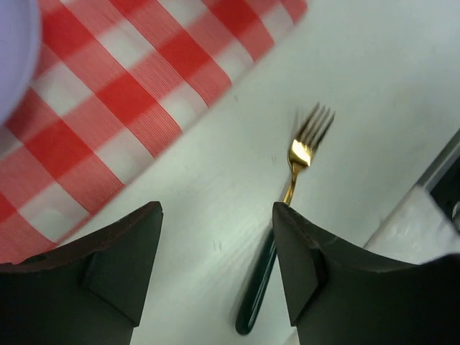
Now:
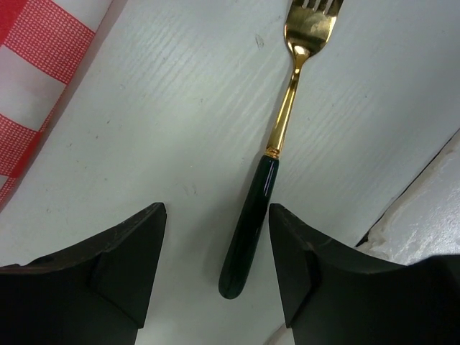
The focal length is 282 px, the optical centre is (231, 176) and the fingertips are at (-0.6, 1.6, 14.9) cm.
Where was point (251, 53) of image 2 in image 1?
[268, 165]
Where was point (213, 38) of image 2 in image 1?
[247, 152]
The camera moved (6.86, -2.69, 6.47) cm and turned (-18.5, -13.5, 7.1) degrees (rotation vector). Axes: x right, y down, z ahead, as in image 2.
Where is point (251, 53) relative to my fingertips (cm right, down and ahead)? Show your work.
Match in image 1: (268, 165)
Lens distortion: small
Without the rotation = (268, 165) rotated by (18.5, 13.5, -7.1) degrees = (337, 55)
Shift in x = 337 - 251 = 86 px
Pixels from centre = 337 - 231 = 106 px
Depth = (focal length * move right - pixels from centre * move ahead) / shift = (282 * 6.86 - 106 * 6.47) / 86 = (1934.52 - 685.82) / 86 = 1248.7 / 86 = 14.5 cm
Right of the camera = (x - centre x) * depth / focal length = (251 - 231) * 14.5 / 282 = 1.0 cm
Down from the camera = (y - centre y) * depth / focal length = (53 - 176) * 14.5 / 282 = -6.3 cm
Offset = (right, down, depth) - fingertips = (1.0, -6.3, 14.5) - (-0.6, 1.6, 14.9) = (1.6, -7.9, -0.4) cm
Between the fingers? no
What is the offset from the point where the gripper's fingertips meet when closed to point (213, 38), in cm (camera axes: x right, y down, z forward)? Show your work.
Match in image 1: (247, 152)
Lens distortion: small
Without the rotation = (247, 152) rotated by (18.5, 13.5, -7.1) degrees = (311, 44)
Shift in x = 311 - 213 = 98 px
Pixels from centre = 311 - 231 = 80 px
Depth = (focal length * move right - pixels from centre * move ahead) / shift = (282 * 6.86 - 80 * 6.47) / 98 = (1934.52 - 517.6) / 98 = 1416.92 / 98 = 14.5 cm
Right of the camera = (x - centre x) * depth / focal length = (213 - 231) * 14.5 / 282 = -0.9 cm
Down from the camera = (y - centre y) * depth / focal length = (38 - 176) * 14.5 / 282 = -7.1 cm
Offset = (right, down, depth) - fingertips = (-0.9, -7.1, 14.5) - (-0.6, 1.6, 14.9) = (-0.3, -8.7, -0.4) cm
Between the fingers? no
